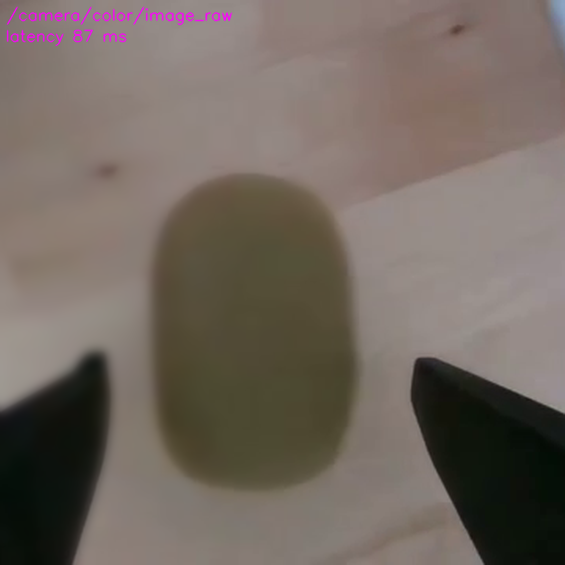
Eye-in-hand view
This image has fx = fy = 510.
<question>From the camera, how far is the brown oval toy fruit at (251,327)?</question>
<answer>Around 14.5 cm.</answer>
